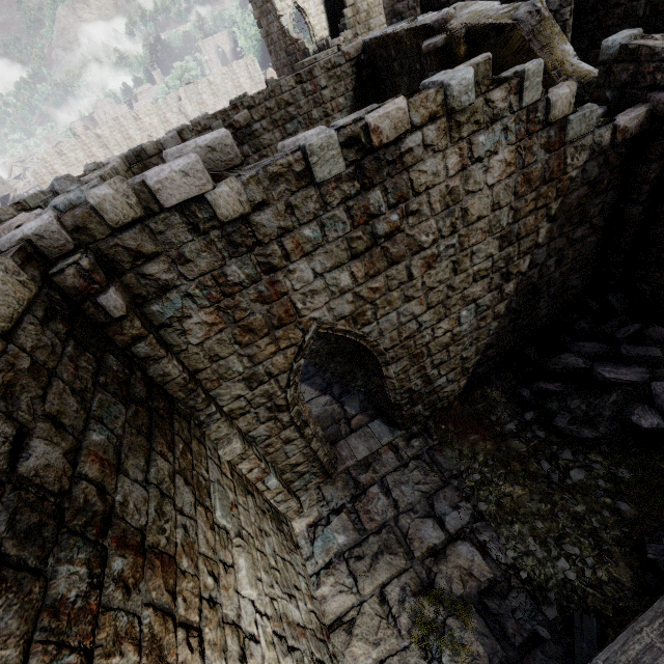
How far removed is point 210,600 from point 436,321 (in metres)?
5.28

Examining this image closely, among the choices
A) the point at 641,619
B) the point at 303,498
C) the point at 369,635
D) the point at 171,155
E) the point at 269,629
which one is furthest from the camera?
the point at 303,498

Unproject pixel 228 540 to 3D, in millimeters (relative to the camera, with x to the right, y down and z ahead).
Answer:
(-1313, 2646, 4223)

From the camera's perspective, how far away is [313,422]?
6.73 metres

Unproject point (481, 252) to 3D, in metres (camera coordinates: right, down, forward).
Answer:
(2.63, -1.39, 5.82)

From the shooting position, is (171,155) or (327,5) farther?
(327,5)

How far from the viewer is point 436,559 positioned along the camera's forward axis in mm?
6113

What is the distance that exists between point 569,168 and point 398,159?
129 inches

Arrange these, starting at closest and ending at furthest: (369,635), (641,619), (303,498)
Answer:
(641,619) < (369,635) < (303,498)

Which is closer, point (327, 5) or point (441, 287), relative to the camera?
point (441, 287)

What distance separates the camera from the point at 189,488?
12.8 ft

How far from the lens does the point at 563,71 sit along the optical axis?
6.72 meters

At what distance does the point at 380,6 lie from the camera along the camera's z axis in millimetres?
18516

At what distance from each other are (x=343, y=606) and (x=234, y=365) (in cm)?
488

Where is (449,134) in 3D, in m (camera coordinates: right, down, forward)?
(1.60, -2.68, 4.50)

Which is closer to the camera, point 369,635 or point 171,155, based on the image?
point 171,155

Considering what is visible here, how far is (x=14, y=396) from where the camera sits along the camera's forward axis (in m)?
2.33

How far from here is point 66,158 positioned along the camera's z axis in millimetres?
40344

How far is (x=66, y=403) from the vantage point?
274 centimetres

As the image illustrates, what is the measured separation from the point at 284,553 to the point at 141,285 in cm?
516

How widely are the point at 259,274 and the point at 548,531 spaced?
658 cm

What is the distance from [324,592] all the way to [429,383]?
15.0 ft

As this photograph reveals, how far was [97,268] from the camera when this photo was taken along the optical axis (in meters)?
3.56
